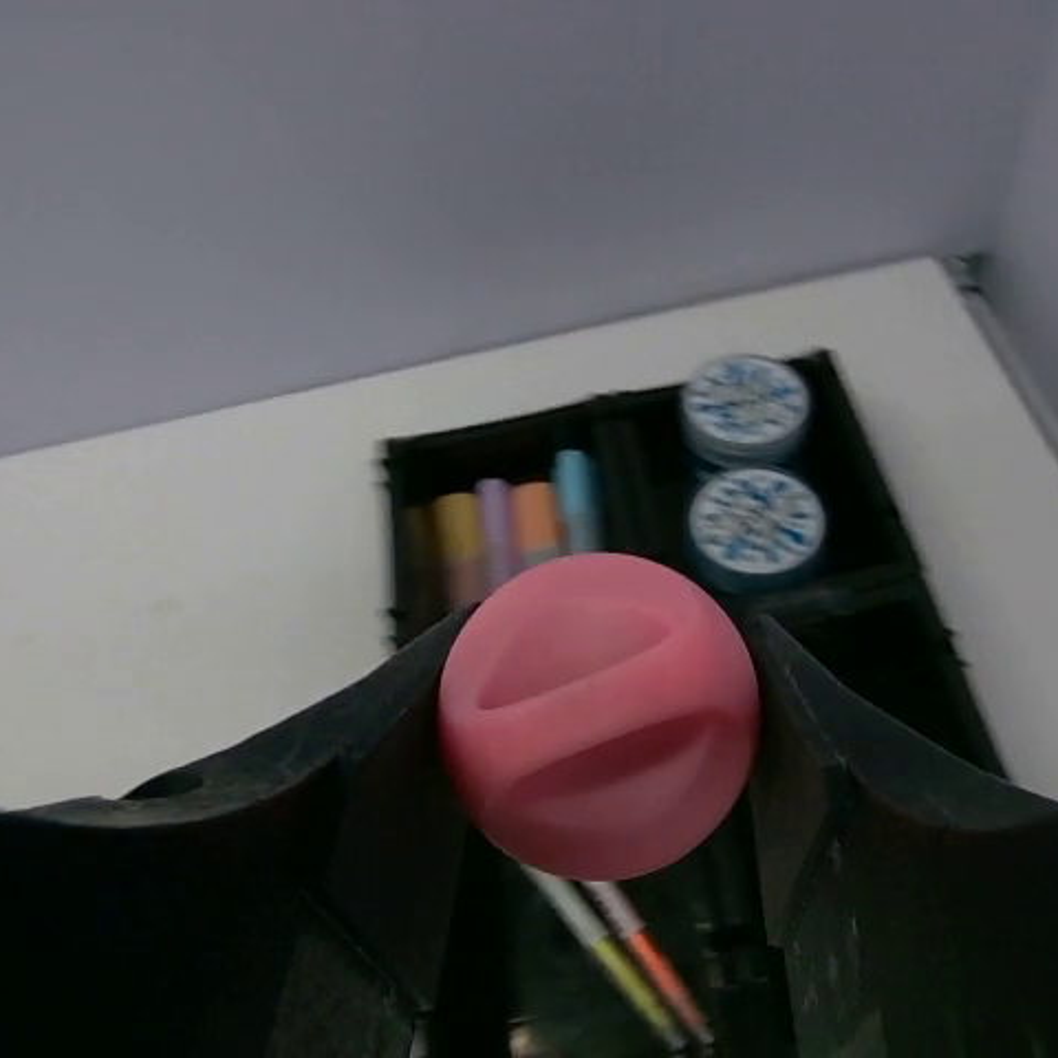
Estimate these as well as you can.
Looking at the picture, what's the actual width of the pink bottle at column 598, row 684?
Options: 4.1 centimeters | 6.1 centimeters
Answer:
4.1 centimeters
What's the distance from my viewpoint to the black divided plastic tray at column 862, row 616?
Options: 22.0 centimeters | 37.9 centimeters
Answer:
37.9 centimeters
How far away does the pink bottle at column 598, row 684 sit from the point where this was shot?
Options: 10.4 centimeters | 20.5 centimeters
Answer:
10.4 centimeters
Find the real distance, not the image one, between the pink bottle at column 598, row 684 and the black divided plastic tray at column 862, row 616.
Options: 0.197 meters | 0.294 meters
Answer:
0.294 meters
